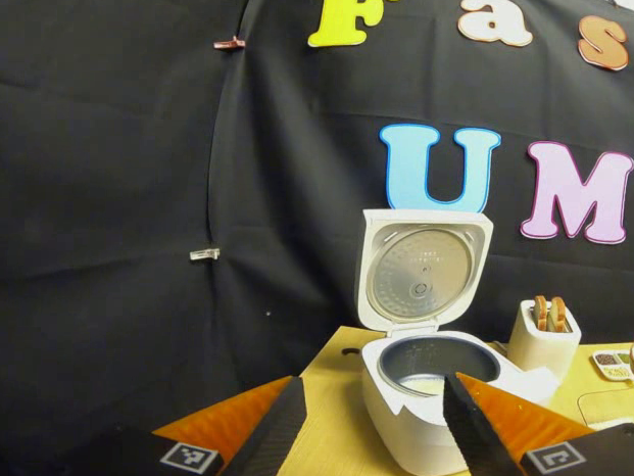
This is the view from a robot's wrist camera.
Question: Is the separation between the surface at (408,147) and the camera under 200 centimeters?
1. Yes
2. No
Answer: 1

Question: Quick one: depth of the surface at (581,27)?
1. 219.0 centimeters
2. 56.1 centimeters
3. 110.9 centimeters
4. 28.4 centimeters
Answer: 2

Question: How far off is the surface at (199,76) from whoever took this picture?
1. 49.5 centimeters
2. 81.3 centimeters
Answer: 2

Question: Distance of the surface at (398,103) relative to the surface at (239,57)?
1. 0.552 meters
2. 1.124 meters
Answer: 1

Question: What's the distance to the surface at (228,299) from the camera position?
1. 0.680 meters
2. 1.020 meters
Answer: 2

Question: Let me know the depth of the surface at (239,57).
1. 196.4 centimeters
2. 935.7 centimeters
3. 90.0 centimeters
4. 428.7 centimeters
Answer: 3

